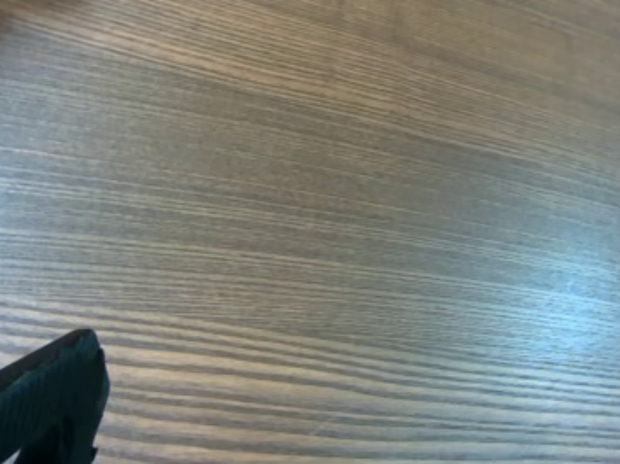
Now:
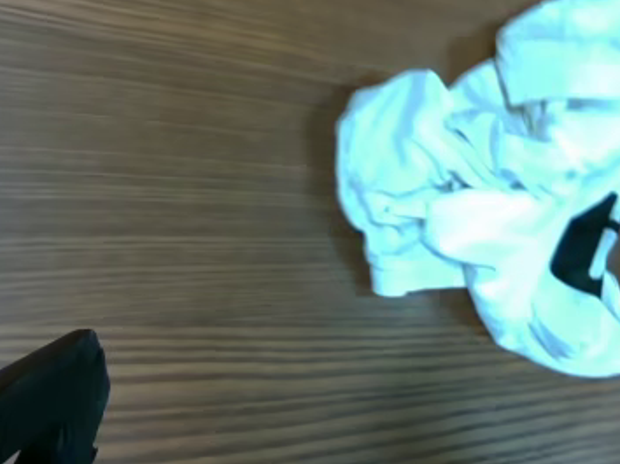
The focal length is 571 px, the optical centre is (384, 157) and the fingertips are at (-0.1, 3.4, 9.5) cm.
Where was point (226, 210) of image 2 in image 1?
[339, 240]
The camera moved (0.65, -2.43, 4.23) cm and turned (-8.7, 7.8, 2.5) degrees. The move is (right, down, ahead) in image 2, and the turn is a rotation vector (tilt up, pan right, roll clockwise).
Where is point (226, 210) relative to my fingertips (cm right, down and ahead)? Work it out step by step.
Match in image 1: (339, 240)
Lens distortion: small
Corrected for the turn = (339, 240) rotated by (8.7, -7.8, -2.5) degrees = (262, 157)
Shift in y = 157 - 210 = -53 px
Pixels from centre = 157 - 157 = 0 px
Depth = (focal length · move down - pixels from centre · move ahead) / shift = (571 · (-2.43) - 0 · 4.23) / (-53) = (-1387.53 - 0) / (-53) = -1387.53 / (-53) = 26.2 cm
Right of the camera = (x - centre x) · depth / focal length = (226 - 384) · 26.2 / 571 = -7.2 cm
Down from the camera = (y - centre y) · depth / focal length = (210 - 157) · 26.2 / 571 = 2.4 cm
Offset = (right, down, depth) - fingertips = (-7.2, 2.4, 26.2) - (-0.1, 3.4, 9.5) = (-7.1, -1.0, 16.7) cm
Between the fingers? no
